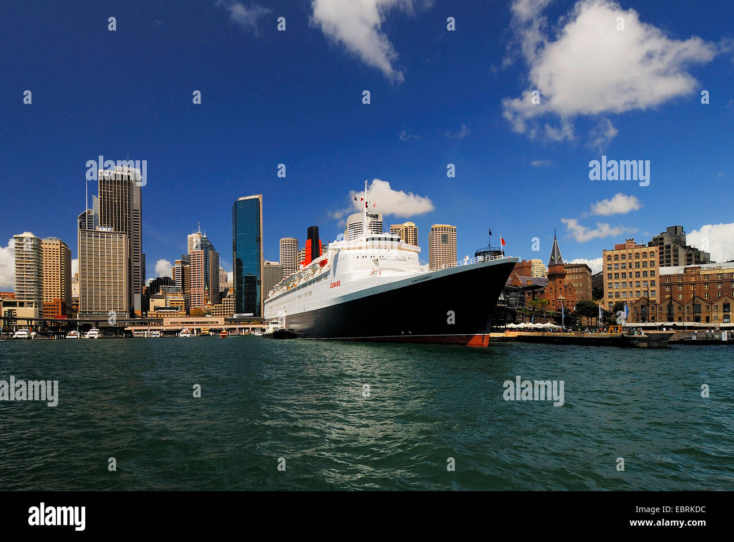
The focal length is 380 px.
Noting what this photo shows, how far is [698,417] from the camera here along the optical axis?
14.9 metres

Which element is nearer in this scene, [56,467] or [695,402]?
[56,467]

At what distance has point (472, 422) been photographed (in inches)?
536

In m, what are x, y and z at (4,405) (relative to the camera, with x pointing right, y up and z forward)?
(-17.21, -6.37, 18.23)

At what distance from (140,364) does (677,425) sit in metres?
39.4

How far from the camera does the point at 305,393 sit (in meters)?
19.2

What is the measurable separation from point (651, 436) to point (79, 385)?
29.0 metres

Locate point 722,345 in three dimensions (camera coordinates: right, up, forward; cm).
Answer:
(5269, -1107, 5681)

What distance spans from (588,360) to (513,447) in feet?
93.2

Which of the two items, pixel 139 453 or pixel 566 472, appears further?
pixel 139 453

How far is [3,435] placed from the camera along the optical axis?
13.2 metres

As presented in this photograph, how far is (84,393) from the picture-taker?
67.8 feet

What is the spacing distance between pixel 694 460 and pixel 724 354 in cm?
4543

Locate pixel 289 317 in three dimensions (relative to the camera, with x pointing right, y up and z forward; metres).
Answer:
(-15.64, -9.38, 77.31)

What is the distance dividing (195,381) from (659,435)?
2312 cm

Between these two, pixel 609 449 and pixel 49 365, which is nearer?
pixel 609 449

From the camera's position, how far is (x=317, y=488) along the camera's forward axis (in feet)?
28.2

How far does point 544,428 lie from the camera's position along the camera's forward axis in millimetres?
12883

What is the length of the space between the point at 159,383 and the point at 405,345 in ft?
79.2

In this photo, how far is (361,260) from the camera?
4894cm

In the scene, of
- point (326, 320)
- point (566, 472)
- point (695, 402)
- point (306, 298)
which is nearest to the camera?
point (566, 472)

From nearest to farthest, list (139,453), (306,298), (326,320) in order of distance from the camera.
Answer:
1. (139,453)
2. (326,320)
3. (306,298)

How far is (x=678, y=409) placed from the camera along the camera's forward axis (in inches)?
634
